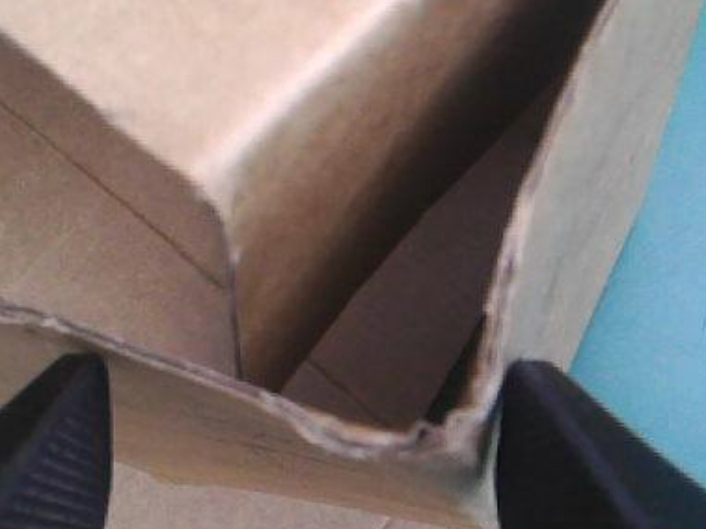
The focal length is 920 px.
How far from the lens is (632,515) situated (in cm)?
8.7

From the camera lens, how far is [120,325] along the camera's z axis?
0.31m

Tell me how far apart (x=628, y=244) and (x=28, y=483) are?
0.23 meters

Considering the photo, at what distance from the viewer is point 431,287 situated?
0.959 ft

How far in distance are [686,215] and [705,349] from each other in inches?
1.57

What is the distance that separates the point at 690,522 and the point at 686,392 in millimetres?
201

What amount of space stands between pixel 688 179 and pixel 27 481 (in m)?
0.24

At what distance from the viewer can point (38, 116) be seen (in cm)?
32.8

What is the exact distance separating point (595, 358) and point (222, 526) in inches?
4.87

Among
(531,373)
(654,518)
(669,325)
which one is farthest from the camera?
(669,325)

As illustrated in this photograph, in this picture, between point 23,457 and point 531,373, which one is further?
point 531,373

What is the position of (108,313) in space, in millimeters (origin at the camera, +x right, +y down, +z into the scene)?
(-82, 17, 310)

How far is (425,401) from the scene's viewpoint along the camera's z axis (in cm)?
28.8

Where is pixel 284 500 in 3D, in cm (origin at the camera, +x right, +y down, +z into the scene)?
(-2.1, 7.2, 28.9)

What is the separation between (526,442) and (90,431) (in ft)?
0.17

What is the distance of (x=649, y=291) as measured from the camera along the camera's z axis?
283mm

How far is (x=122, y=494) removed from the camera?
0.979 feet

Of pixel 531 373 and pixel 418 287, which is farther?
pixel 418 287

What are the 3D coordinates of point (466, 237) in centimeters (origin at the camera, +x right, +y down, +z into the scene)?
(3.6, -0.9, 29.3)

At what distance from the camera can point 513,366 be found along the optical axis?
0.12 meters

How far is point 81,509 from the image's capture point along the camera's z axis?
0.356 feet

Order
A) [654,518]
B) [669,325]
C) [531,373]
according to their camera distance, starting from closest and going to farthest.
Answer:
1. [654,518]
2. [531,373]
3. [669,325]

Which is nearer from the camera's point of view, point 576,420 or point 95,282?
point 576,420
